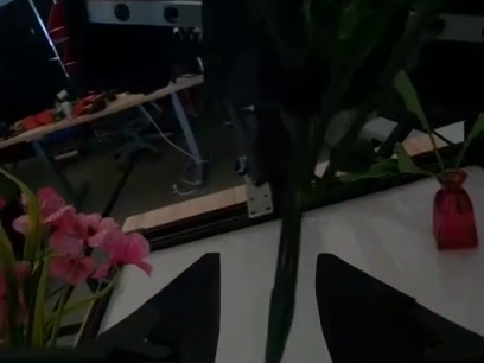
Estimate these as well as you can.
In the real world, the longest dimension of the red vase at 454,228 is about 11.3 centimetres.
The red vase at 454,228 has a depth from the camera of 54.5 centimetres.
